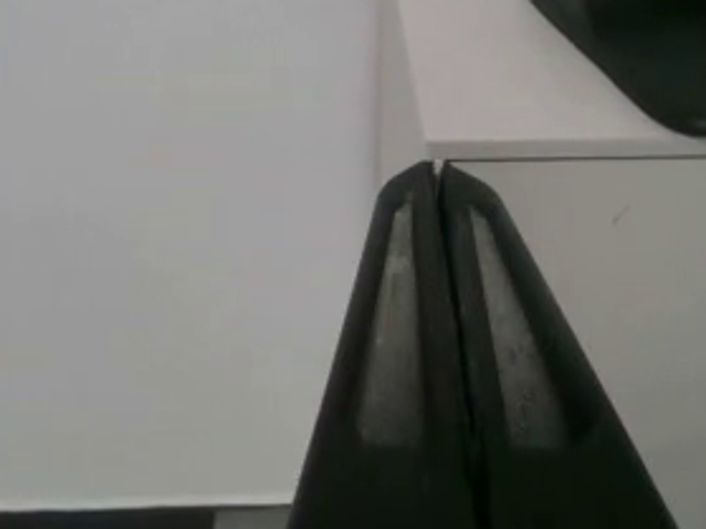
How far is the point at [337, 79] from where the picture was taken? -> 25.3 in.
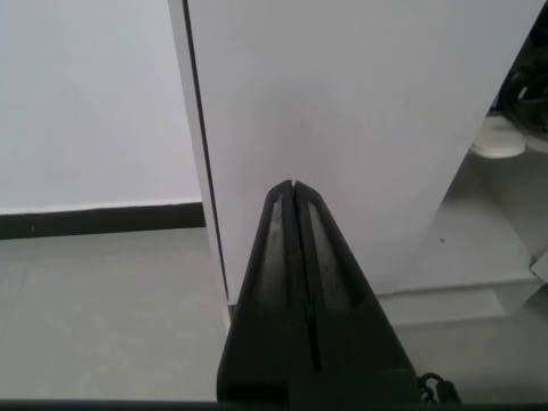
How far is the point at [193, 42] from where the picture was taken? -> 9.7 in.
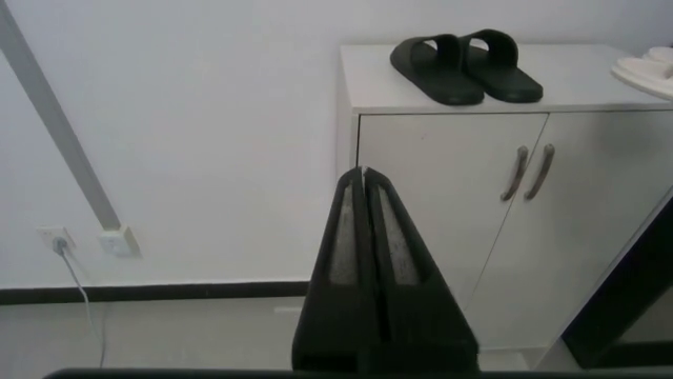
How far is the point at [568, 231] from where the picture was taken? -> 22.9 in.
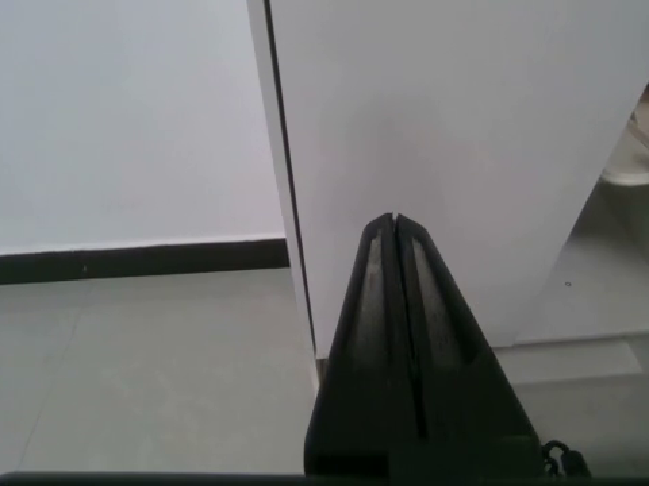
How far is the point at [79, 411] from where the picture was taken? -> 25.6 in.
